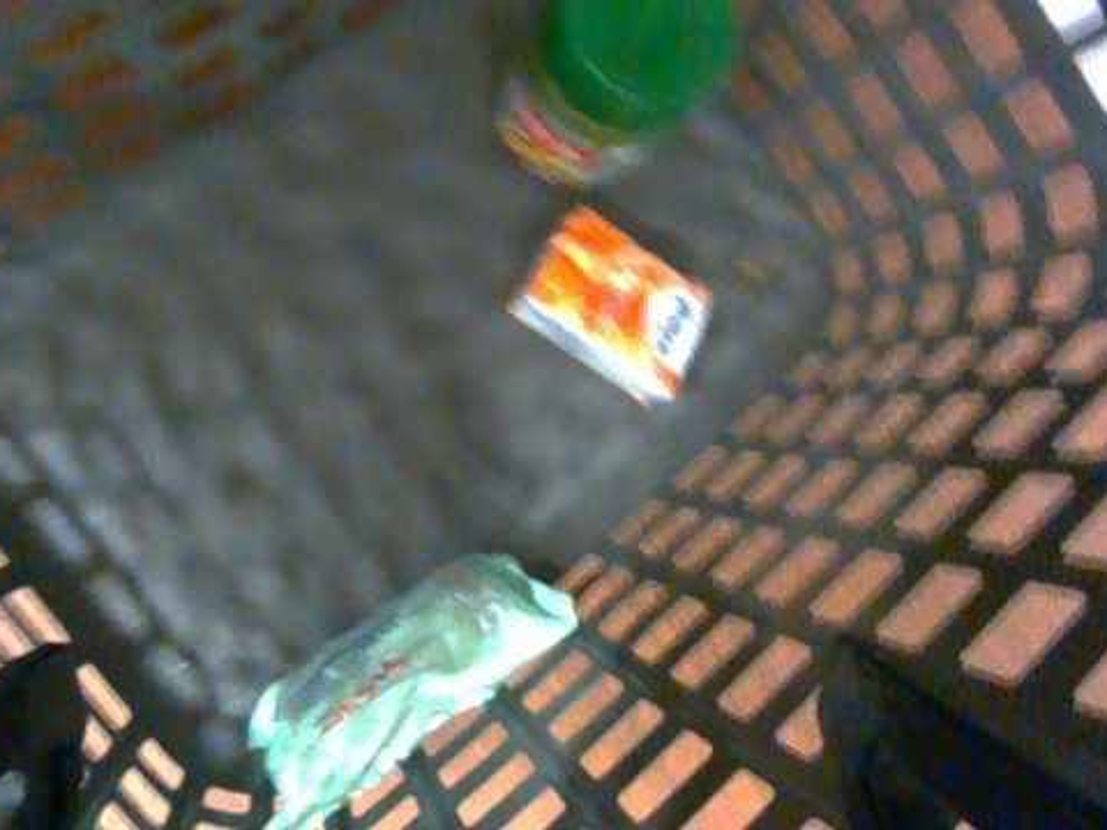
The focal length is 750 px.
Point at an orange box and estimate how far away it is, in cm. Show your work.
Pixel: (614, 303)
Opposite edges: (540, 254), (692, 358)
Size in the image = √((692 − 540)² + (358 − 254)²) = 184 px
True size ≈ 7.8 cm
Depth = focal length × true size / size in the image = 750 × 7.8 / 184 = 31.8 cm
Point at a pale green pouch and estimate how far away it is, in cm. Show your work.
Pixel: (411, 676)
Opposite edges: (269, 774), (534, 578)
Size in the image = √((534 − 269)² + (774 − 578)²) = 330 px
True size ≈ 11.4 cm
Depth = focal length × true size / size in the image = 750 × 11.4 / 330 = 25.9 cm
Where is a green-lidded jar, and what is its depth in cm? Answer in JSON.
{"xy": [621, 81], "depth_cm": 25.6}
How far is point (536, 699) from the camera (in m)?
0.247
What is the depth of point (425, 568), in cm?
31.5
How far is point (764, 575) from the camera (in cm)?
23.1
